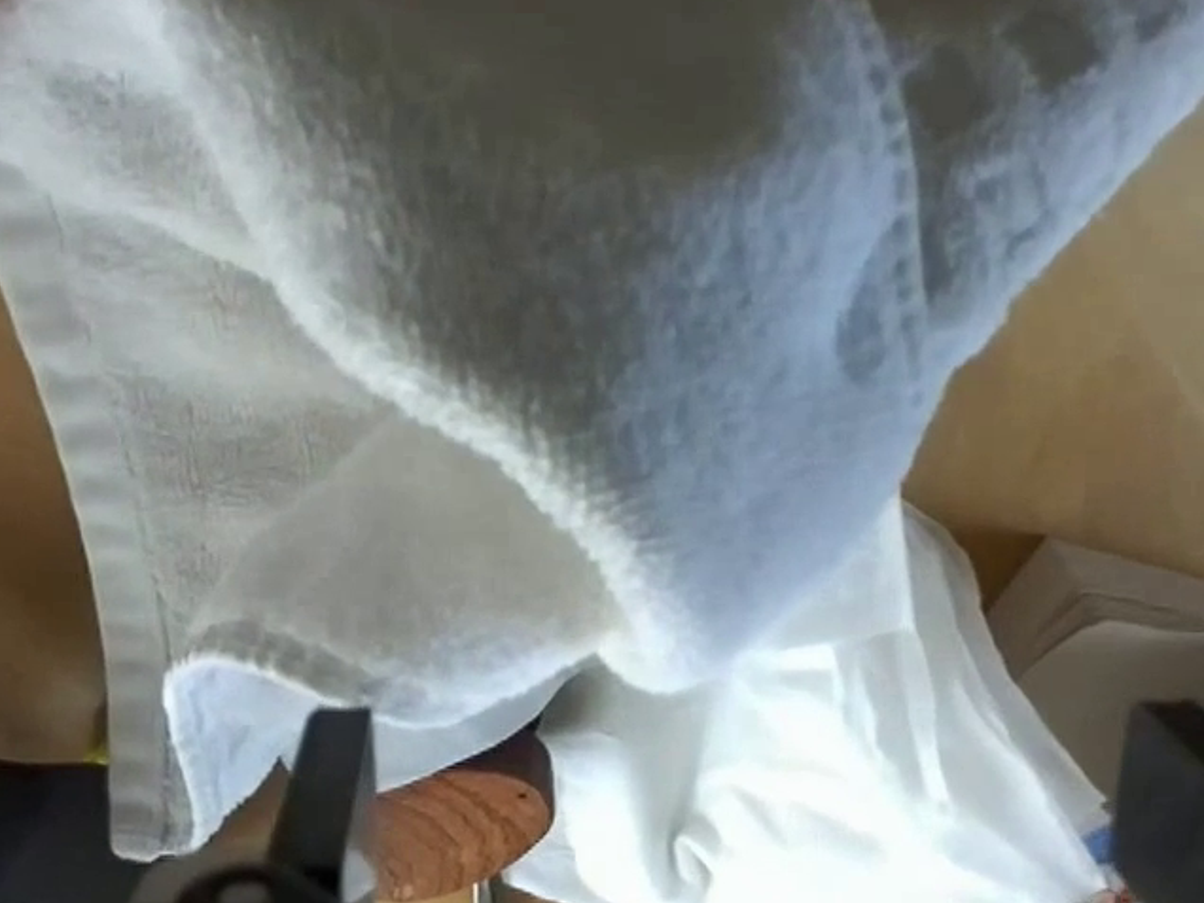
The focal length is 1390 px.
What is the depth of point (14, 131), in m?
0.233
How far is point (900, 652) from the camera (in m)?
0.321
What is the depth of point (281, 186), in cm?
18.2
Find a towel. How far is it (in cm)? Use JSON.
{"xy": [531, 201], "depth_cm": 17.1}
